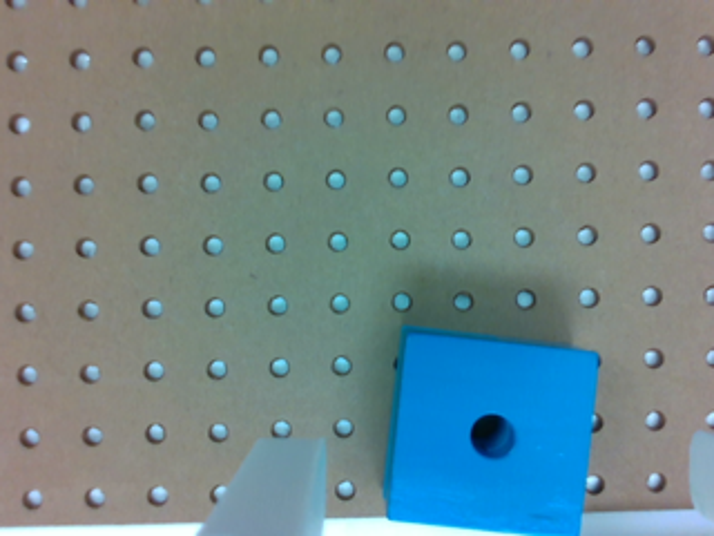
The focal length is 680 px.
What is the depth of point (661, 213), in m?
0.28
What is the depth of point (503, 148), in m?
0.28
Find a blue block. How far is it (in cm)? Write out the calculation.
Pixel: (489, 452)
Endpoints: (391, 422), (591, 444)
Size in the image = √((591 - 391)² + (444 - 422)²) = 201 px
True size ≈ 7.2 cm
Depth = focal length × true size / size in the image = 680 × 7.2 / 201 = 24.4 cm
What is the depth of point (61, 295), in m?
0.28
